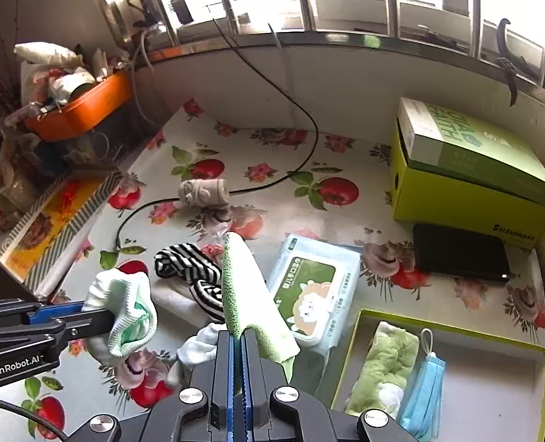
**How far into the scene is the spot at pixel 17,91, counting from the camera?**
approximately 47.6 centimetres

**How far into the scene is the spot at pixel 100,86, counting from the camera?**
approximately 48.0 centimetres

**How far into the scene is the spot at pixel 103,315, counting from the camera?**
approximately 17.0 centimetres

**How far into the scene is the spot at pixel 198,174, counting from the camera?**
approximately 52.7 centimetres

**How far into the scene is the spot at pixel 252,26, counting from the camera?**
approximately 44.2 centimetres

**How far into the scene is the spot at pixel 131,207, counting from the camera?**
approximately 48.0 centimetres

